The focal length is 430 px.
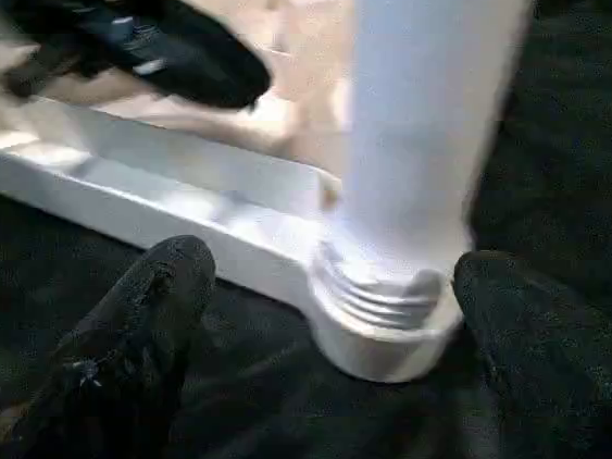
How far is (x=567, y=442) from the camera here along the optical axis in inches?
2.46

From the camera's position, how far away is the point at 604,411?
0.190 ft

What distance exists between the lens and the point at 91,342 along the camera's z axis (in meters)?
0.073

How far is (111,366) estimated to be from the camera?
70 millimetres

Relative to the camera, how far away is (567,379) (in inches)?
2.52

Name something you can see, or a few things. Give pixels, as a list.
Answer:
- upright leg (422, 127)

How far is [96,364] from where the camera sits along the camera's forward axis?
0.222ft
